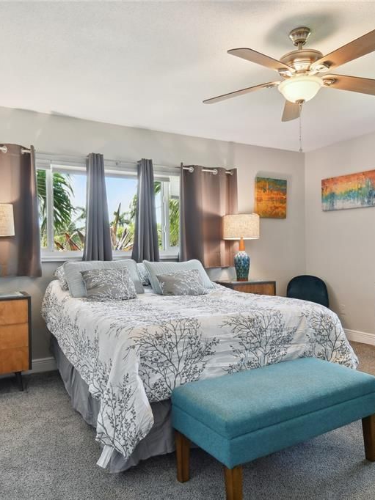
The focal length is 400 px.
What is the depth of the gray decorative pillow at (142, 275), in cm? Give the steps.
Endpoints: (140, 262), (146, 286)
Real size ~ 23.5 cm
Size in pixels = sqrt((146 - 140)**2 + (286 - 262)**2) = 25 px
Distance = focal length * real size / size in pixels = 400 * 23.5 / 25 = 376.0 cm
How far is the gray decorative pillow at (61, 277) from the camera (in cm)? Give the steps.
Endpoints: (59, 265), (64, 290)
Real size ~ 22.2 cm
Size in pixels = sqrt((64 - 59)**2 + (290 - 265)**2) = 25 px
Distance = focal length * real size / size in pixels = 400 * 22.2 / 25 = 355.2 cm
